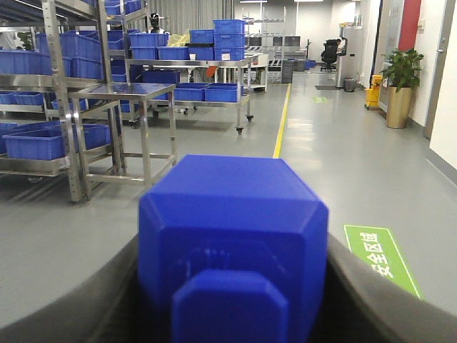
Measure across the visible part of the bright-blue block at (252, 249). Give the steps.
Actual size: about 4.6 cm
Edge pixels: (139, 248), (326, 250)
Apparent size = sqrt((326 - 139)^2 + (250 - 248)^2) = 187 px
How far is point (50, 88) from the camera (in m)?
2.25
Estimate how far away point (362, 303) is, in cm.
7.3
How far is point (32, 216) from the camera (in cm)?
233.2
